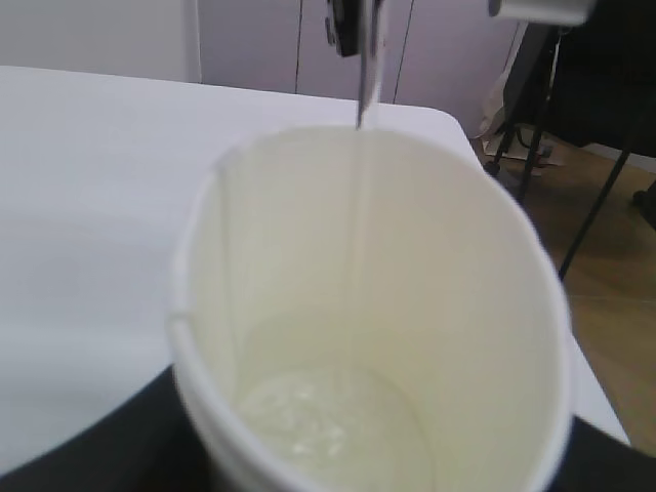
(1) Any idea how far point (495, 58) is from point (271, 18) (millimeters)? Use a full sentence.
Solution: Taking depth into account, point (495, 58) and point (271, 18) are 779 mm apart.
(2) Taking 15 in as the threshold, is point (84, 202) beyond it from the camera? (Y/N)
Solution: N
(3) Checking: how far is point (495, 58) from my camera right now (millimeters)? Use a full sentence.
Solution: The z-distance from the camera to point (495, 58) is 1758 mm.
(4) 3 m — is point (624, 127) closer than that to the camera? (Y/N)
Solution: Y
